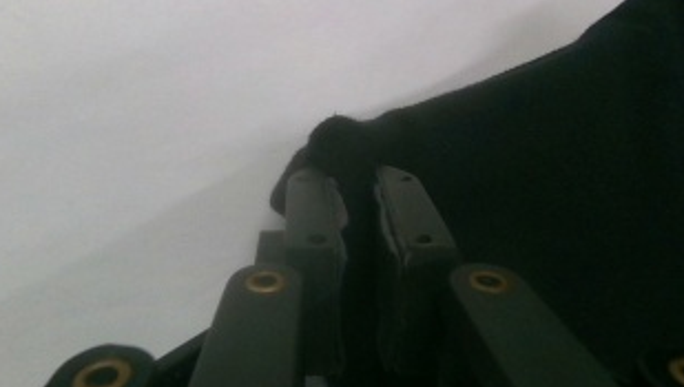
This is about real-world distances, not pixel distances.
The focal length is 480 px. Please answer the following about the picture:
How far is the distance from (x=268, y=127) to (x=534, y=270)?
87 millimetres

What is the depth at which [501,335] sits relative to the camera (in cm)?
6.3

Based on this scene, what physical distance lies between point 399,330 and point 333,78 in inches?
3.59

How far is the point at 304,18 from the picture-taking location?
0.529 feet

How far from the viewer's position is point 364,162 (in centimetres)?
11.9

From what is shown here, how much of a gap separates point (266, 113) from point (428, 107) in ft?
0.16

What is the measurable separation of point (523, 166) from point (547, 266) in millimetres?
31

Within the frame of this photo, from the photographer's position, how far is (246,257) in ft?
0.36

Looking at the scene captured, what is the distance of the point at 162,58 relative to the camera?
13.5 centimetres

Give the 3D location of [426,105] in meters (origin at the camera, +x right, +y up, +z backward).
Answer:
(0.025, 0.027, -0.145)

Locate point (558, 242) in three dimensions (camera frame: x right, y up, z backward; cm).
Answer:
(6.5, -1.4, -15.0)

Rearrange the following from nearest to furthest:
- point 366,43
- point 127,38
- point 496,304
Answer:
1. point 496,304
2. point 127,38
3. point 366,43

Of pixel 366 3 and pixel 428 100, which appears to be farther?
pixel 366 3

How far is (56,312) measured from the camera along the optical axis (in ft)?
0.30

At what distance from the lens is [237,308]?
66 millimetres

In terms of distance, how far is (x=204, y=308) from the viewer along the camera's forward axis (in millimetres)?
102

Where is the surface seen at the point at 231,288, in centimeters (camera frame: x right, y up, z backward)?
(-1.6, -1.4, -7.0)

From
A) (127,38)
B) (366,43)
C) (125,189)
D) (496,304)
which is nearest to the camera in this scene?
(496,304)

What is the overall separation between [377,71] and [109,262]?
100 mm

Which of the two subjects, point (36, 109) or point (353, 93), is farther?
point (353, 93)

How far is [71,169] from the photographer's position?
0.358ft

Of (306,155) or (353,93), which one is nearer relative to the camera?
(306,155)

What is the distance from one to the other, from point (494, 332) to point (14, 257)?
94 mm
